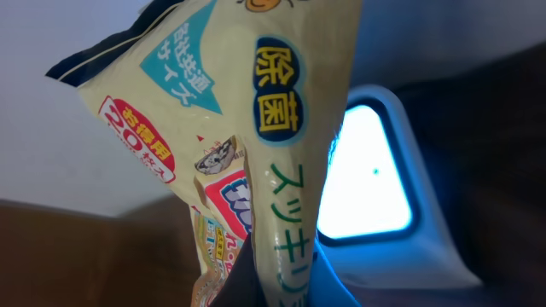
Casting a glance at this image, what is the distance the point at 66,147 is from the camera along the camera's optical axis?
15.26 inches

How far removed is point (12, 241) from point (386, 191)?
849mm

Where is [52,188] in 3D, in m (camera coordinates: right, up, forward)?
(-0.451, -0.075, 0.567)

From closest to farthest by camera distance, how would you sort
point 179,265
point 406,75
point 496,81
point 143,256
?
point 496,81 → point 406,75 → point 179,265 → point 143,256

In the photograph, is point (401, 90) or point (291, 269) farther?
point (401, 90)

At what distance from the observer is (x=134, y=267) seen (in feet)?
1.80

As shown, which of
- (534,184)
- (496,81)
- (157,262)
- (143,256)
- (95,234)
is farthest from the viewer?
(95,234)

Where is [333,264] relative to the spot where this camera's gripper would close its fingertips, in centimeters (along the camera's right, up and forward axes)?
(4.1, -3.7, 8.0)

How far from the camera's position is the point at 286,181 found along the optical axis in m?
0.07

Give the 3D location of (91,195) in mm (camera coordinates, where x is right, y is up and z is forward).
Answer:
(-395, -97, 607)

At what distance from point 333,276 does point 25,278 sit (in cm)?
86.2

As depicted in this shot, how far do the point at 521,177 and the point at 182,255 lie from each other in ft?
1.37

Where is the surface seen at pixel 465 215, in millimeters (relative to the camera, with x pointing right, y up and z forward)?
(131, -42, 184)

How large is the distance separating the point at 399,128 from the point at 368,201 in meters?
0.05

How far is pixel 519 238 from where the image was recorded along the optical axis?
16.2 cm

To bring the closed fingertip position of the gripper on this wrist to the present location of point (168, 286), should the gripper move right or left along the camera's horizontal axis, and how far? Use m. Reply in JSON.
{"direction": "left", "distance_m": 0.159}

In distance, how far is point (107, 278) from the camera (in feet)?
2.10

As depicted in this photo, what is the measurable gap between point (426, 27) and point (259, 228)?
7.70 inches

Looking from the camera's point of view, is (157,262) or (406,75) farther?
(157,262)

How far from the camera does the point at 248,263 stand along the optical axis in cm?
7.1

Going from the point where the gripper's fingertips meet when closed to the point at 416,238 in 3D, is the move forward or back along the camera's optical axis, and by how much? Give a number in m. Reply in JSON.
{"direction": "forward", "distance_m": 0.051}

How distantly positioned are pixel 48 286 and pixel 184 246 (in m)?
0.49

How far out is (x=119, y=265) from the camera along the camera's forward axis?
0.61 m

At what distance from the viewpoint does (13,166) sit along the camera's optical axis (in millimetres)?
459

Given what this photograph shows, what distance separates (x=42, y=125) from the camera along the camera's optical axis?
1.103 ft

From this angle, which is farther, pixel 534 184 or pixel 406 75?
pixel 406 75

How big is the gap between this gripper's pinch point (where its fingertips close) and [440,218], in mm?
101
